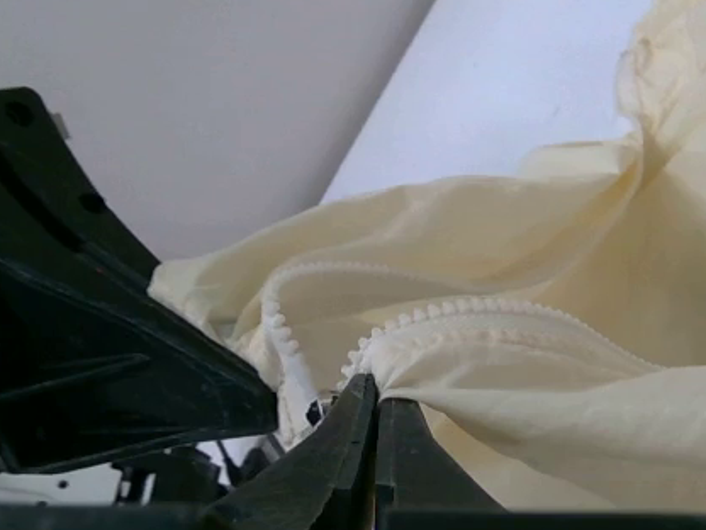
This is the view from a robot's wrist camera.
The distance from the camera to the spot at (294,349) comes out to 16.4 centimetres.
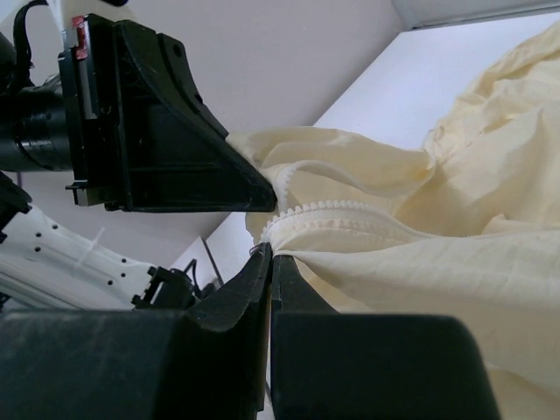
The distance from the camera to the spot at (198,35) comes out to 69.9 centimetres.
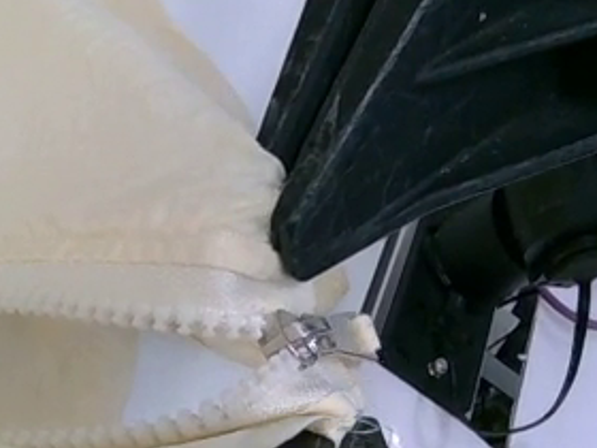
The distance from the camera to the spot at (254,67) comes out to 52.2 centimetres.
